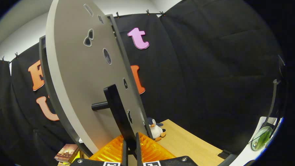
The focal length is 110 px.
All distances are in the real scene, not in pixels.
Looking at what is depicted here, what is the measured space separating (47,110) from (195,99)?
136.1 centimetres

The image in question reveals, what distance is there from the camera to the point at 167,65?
0.985 m

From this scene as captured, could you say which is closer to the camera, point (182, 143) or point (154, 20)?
point (182, 143)

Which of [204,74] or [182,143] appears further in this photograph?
[204,74]

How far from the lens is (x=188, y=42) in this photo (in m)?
0.870

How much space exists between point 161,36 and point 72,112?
1065 millimetres

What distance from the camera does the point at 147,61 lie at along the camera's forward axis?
93.3 centimetres

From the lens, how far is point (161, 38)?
0.968 meters

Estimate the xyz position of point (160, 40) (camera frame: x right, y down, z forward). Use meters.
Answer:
(0.135, -0.474, 0.964)

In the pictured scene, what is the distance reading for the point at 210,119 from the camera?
2.751 ft

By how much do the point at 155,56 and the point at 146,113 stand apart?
1.999ft

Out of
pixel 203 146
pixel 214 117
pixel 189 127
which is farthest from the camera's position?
pixel 189 127

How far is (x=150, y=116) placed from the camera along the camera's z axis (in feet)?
3.175

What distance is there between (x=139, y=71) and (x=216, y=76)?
0.652 metres

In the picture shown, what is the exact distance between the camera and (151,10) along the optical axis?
37.90 inches

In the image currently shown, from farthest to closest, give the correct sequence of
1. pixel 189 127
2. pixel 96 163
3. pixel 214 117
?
pixel 189 127, pixel 214 117, pixel 96 163

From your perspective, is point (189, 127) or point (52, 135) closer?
point (52, 135)

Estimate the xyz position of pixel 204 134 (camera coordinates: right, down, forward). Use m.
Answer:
(0.638, 0.605, 0.911)

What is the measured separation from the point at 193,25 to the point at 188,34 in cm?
11.8

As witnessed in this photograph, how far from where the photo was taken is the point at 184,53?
942 millimetres

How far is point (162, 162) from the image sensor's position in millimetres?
61

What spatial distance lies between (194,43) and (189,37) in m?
0.085

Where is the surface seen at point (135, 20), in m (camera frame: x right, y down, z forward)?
(-0.094, -0.726, 0.895)
